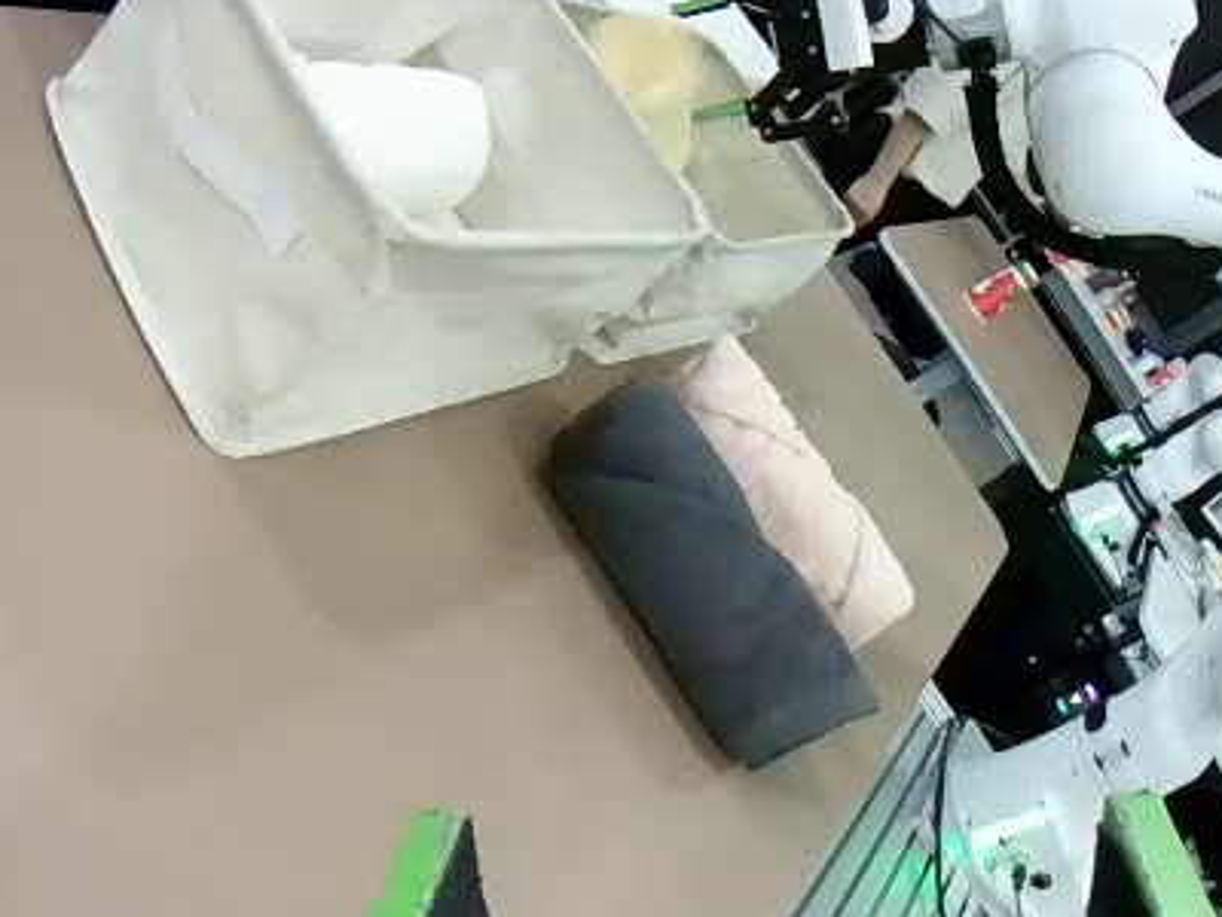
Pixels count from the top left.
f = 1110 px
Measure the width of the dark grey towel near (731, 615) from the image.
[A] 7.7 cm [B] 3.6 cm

[A]

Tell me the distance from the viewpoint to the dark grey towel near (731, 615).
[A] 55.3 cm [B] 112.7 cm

[A]

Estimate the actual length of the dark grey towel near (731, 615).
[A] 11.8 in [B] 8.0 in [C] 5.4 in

[B]

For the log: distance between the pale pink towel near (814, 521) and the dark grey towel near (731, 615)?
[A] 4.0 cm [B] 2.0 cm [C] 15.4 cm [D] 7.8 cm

[C]

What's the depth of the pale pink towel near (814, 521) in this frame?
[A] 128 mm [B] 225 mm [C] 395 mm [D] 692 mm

[D]

